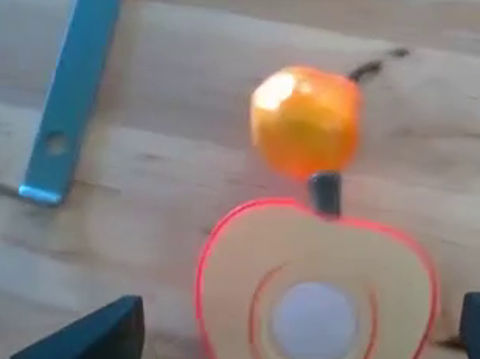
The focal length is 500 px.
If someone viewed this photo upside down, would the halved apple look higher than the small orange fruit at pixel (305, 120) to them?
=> yes
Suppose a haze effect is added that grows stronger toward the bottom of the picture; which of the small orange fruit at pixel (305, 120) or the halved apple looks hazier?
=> the halved apple
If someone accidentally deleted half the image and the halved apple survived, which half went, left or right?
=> left
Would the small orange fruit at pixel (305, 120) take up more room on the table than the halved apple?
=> no
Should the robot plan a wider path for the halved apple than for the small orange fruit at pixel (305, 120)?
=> yes
